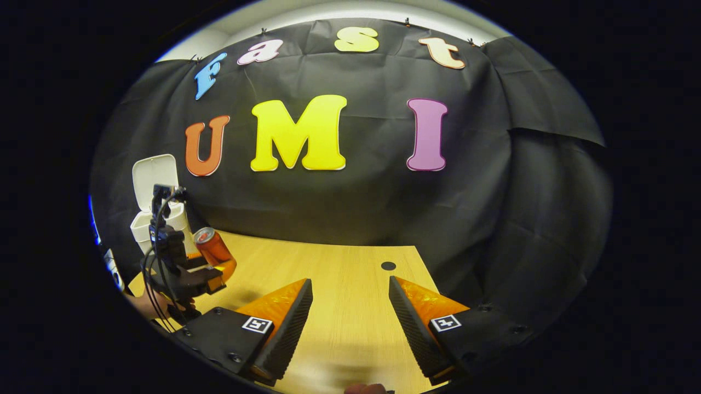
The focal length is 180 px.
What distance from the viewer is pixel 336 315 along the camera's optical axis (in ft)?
1.199

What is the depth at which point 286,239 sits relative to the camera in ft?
2.334

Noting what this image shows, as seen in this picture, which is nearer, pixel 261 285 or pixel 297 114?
pixel 261 285

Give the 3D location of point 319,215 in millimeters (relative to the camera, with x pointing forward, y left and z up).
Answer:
(648, 118, -56)

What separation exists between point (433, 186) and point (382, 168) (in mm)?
202

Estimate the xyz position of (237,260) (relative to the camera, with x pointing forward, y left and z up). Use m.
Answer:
(0.530, 0.431, -0.253)

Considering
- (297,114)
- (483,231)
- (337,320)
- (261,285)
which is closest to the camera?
(337,320)

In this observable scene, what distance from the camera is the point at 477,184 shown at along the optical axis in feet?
1.801

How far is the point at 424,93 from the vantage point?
1.537 ft

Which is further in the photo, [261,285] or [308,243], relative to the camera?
[308,243]

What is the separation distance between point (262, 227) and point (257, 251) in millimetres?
126

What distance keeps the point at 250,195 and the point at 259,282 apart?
38.0cm

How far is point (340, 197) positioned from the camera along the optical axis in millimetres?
612

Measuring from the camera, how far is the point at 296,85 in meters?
0.485

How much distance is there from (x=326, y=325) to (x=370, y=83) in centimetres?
84.7

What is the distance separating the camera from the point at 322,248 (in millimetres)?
685

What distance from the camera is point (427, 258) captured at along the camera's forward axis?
2.267 feet

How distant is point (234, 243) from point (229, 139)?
20.15 inches

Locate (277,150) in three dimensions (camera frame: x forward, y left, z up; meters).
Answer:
(0.560, 0.262, 0.211)

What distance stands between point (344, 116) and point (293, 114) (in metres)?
0.185

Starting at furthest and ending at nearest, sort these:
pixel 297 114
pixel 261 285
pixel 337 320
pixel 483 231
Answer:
pixel 483 231
pixel 297 114
pixel 261 285
pixel 337 320

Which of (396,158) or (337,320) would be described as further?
(396,158)

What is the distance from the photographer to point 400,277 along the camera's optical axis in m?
0.518
